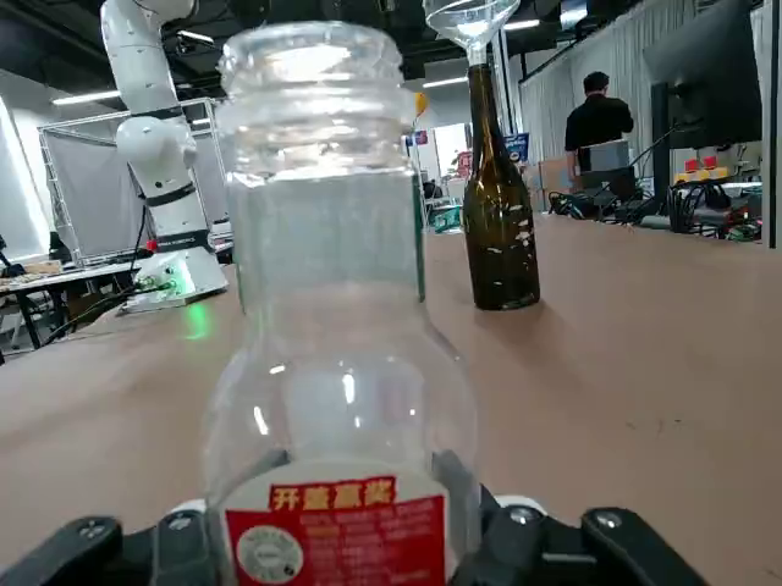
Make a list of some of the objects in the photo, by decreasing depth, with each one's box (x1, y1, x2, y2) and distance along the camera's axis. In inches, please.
- black monitor: [644, 0, 762, 149], 44.5 in
- dark brown glass bottle: [463, 63, 540, 310], 22.5 in

